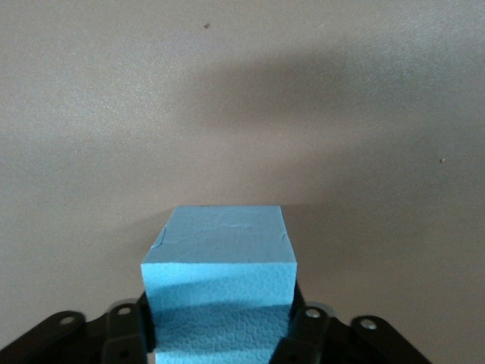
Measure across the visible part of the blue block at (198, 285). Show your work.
Actual span ≈ 5.9 cm
Endpoints: (145, 285), (294, 285)
Span in the image = 294 − 145 = 149 px
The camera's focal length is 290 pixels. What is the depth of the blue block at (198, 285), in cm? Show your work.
Distance = focal length × actual span / span in the image = 290 × 5.9 / 149 = 11.5 cm
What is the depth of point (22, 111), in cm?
15.1
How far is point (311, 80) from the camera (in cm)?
14.6
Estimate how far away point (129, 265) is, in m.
0.177
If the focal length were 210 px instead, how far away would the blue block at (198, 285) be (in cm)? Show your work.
Distance = focal length × actual span / span in the image = 210 × 5.9 / 149 = 8.3 cm
